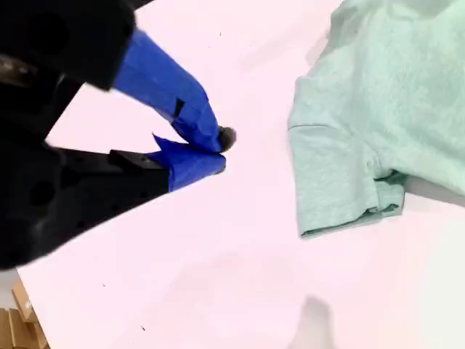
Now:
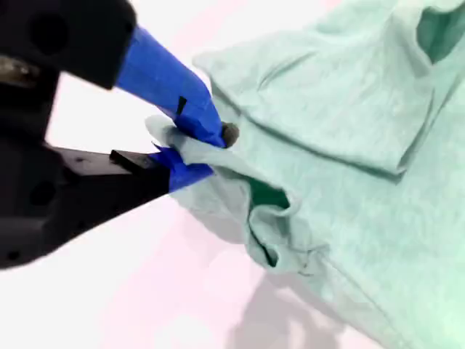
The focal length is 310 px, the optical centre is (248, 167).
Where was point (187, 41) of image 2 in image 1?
[278, 16]
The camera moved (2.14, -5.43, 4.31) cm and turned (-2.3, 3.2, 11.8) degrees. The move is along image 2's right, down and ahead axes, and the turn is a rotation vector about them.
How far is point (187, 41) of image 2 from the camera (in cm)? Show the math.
Same point in image 1: (278, 16)
Lens distortion: too large to triangulate
Depth ≈ 20.8 cm
